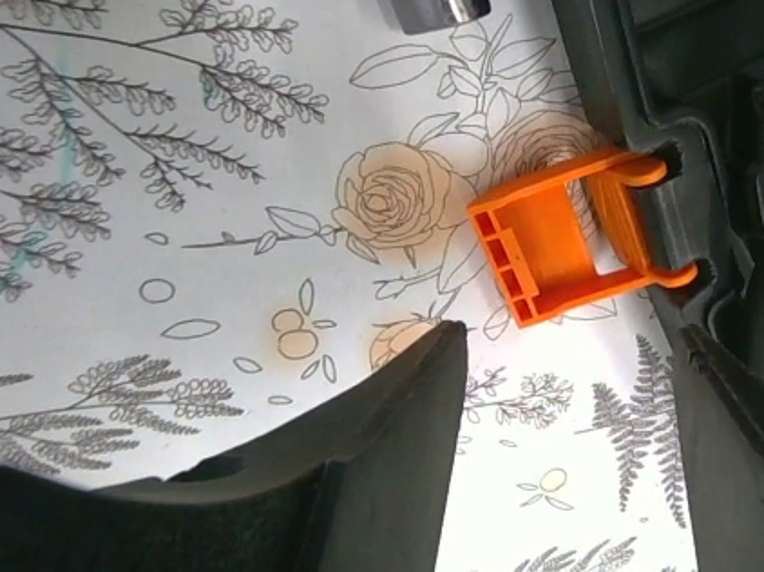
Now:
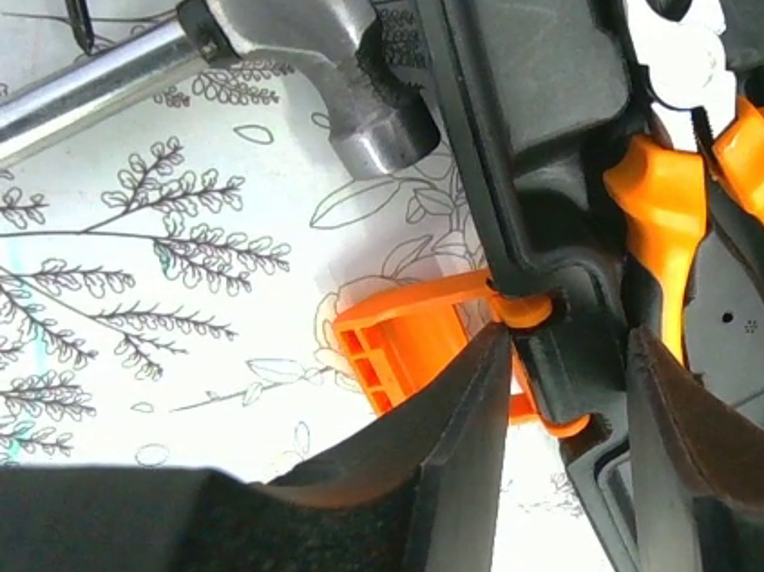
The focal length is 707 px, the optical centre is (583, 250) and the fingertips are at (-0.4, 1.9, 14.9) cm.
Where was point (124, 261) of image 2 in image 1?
[168, 83]
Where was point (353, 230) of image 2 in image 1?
[388, 95]
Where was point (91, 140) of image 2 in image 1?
out of view
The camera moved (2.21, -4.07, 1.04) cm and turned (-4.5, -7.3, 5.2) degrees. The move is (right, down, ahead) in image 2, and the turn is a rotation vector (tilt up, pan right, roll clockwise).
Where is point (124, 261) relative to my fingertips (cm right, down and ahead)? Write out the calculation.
Match in image 1: (168, 83)
Lens distortion: small
Corrected for the turn = (168, 83) rotated by (4.5, 7.3, -5.2) degrees = (260, 69)
Shift in y = 69 - 261 = -192 px
Pixels from centre = 69 - 250 = -181 px
Depth = (focal length · move down - pixels from centre · move ahead) / shift = (707 · (-4.07) - (-181) · 1.04) / (-192) = (-2877.49 - (-188.24)) / (-192) = -2689.25 / (-192) = 14.0 cm
Right of the camera = (x - centre x) · depth / focal length = (124 - 583) · 14.0 / 707 = -9.1 cm
Down from the camera = (y - centre y) · depth / focal length = (261 - 250) · 14.0 / 707 = 0.2 cm
From the fingertips = (right, down, depth) - fingertips = (-9.1, 0.2, 14.0) - (-0.4, 1.9, 14.9) = (-8.7, -1.7, -0.9) cm
If I closed now, would that point be between the fingertips? no
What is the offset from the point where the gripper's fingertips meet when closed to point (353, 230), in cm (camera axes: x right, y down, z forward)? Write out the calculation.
Match in image 1: (388, 95)
Lens distortion: small
Corrected for the turn = (388, 95) rotated by (4.5, 7.3, -5.2) degrees = (464, 55)
Shift in y = 55 - 230 = -175 px
Pixels from centre = 55 - 250 = -195 px
Depth = (focal length · move down - pixels from centre · move ahead) / shift = (707 · (-4.07) - (-195) · 1.04) / (-175) = (-2877.49 - (-202.8)) / (-175) = -2674.69 / (-175) = 15.3 cm
Right of the camera = (x - centre x) · depth / focal length = (353 - 583) · 15.3 / 707 = -5.0 cm
Down from the camera = (y - centre y) · depth / focal length = (230 - 250) · 15.3 / 707 = -0.4 cm
From the fingertips = (right, down, depth) - fingertips = (-5.0, -0.4, 15.3) - (-0.4, 1.9, 14.9) = (-4.6, -2.3, 0.4) cm
If I closed now, would that point be between the fingertips? no
